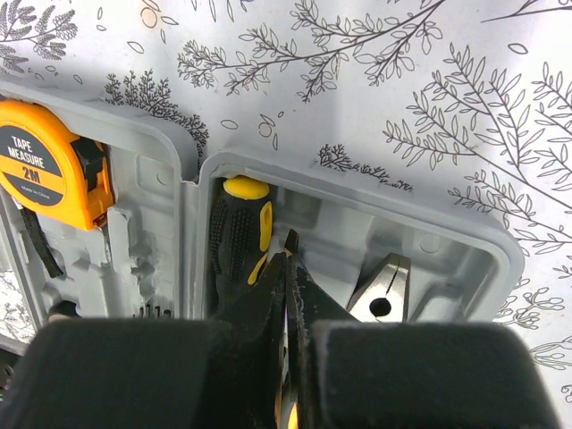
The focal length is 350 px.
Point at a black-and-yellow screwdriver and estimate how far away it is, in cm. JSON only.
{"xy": [241, 214], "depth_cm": 14.0}
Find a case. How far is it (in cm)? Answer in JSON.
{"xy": [147, 256], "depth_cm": 18.8}
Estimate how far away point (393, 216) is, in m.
0.126
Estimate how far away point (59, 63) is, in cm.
16.4
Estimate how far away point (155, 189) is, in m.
0.166
